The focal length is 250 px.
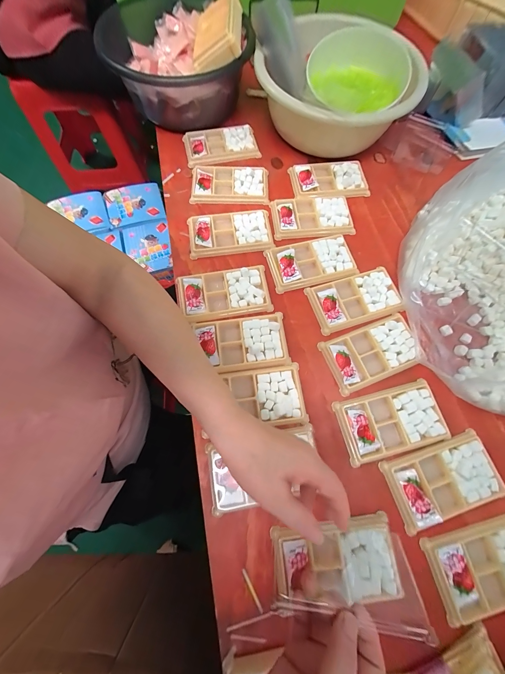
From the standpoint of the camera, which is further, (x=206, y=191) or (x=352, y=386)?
(x=206, y=191)

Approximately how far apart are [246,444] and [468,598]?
0.314m

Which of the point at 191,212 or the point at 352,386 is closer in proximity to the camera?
the point at 352,386

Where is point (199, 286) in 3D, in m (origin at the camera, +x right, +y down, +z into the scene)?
(-0.081, -0.078, 0.381)

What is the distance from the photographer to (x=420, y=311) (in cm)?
37.2

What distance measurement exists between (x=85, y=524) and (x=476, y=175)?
0.795 m

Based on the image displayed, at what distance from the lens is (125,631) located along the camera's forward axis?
14.49 inches

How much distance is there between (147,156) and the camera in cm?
117.1

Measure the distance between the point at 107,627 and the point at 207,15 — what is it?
987mm

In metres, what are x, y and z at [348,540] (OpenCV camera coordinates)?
(0.111, 0.233, 0.287)

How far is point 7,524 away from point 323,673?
0.817 ft

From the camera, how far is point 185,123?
18.52 inches

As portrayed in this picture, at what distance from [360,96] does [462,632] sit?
80.2 cm

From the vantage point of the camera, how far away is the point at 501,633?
0.268m

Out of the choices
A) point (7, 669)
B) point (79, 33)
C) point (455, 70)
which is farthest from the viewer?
point (79, 33)

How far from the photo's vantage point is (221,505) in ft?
0.971

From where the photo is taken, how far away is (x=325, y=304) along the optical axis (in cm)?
37.2

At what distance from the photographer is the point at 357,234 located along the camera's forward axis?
43.3cm

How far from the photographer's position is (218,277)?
1.306ft

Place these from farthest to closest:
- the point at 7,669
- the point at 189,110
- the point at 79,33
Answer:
the point at 79,33, the point at 189,110, the point at 7,669

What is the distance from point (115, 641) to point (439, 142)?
3.323 feet

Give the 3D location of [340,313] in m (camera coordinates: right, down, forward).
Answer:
(0.131, -0.036, 0.371)

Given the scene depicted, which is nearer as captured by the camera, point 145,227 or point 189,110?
point 189,110
